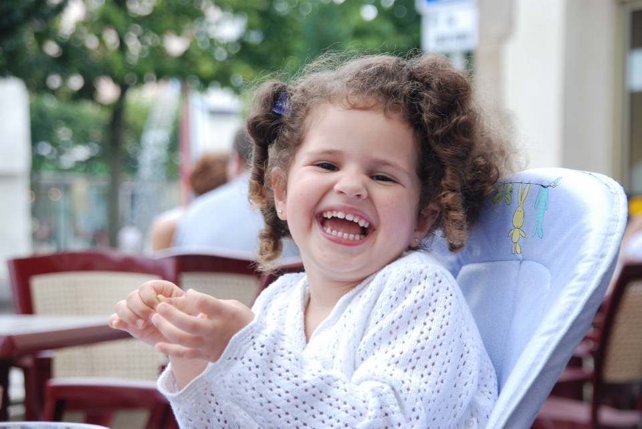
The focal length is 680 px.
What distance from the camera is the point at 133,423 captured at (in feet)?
13.0

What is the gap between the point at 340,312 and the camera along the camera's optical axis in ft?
4.59

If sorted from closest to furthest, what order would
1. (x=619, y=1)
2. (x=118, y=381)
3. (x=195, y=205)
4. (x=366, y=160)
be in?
(x=366, y=160) < (x=118, y=381) < (x=195, y=205) < (x=619, y=1)

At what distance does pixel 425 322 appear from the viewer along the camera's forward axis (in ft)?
4.03

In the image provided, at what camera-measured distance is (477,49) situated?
6.21 metres

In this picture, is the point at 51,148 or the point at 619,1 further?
the point at 51,148

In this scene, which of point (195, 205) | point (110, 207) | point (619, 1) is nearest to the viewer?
point (195, 205)

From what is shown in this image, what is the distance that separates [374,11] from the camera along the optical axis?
1458 centimetres

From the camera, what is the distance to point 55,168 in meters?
25.8

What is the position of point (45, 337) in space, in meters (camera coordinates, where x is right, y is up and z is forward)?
(-0.71, -0.32, 1.75)

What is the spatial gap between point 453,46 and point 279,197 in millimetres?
3209

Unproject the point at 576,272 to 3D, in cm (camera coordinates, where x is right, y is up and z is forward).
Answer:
(41, -9, 110)

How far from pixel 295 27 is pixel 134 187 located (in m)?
5.80

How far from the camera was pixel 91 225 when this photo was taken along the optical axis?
14180mm

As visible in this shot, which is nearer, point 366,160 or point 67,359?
point 366,160

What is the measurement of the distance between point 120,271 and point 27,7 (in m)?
5.84

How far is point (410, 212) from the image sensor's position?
4.59 ft

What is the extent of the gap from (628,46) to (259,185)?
14.1 ft

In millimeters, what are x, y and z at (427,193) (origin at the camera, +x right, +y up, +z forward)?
(227, 45, 1452)

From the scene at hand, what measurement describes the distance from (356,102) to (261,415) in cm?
64

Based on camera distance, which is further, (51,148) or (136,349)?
(51,148)

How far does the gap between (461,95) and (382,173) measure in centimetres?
27

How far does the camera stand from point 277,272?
184 centimetres
